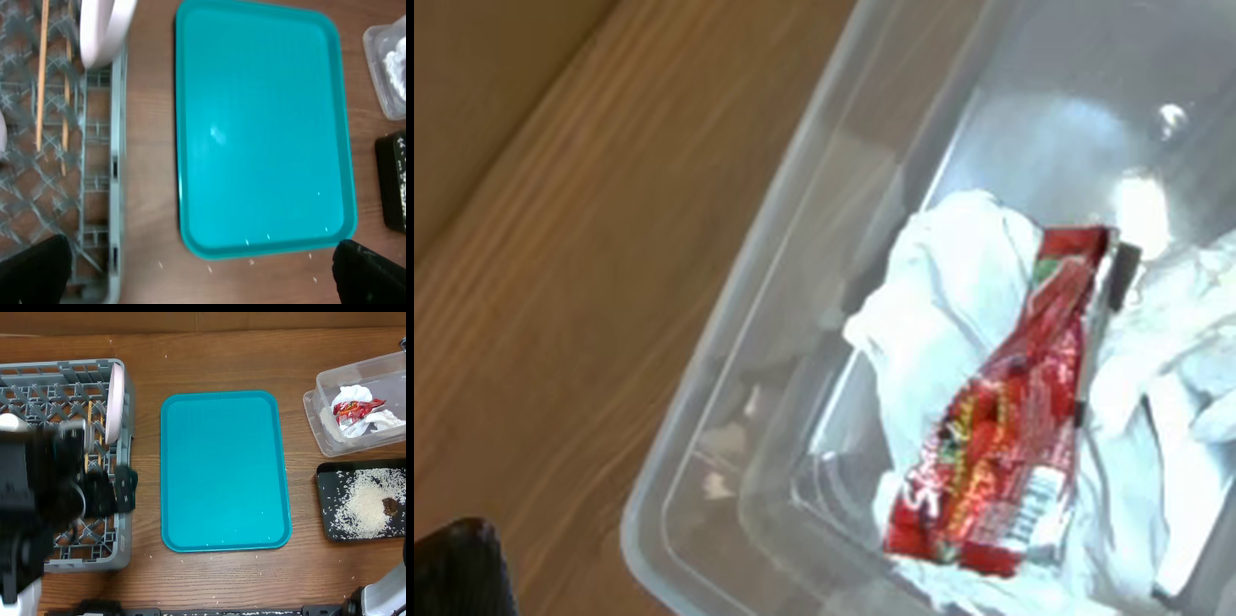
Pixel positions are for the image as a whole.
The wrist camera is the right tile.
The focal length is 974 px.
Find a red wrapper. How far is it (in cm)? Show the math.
Position in the image: (1009, 419)
Opposite edges: (961, 566), (1074, 227)
Apparent span = √((1074 − 961)² + (566 − 227)²) = 357 px
Actual span ≈ 12.8 cm
Distance from the camera = focal length × actual span ÷ apparent span = 974 × 12.8 ÷ 357 = 34.9 cm
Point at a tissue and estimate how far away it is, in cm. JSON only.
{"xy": [1234, 297], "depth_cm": 34.4}
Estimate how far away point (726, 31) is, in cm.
45.6
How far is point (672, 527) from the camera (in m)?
0.325
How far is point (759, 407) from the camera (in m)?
0.381
